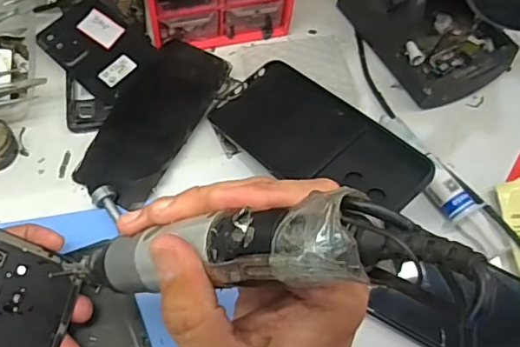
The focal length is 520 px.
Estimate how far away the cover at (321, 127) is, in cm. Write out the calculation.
Endpoints: (244, 82), (416, 197)
True span ≈ 15.9 cm
Apparent span = sqrt((416 - 244)^2 + (197 - 82)^2) = 207 px
Depth = focal length * true span / apparent span = 520 * 15.9 / 207 = 39.9 cm
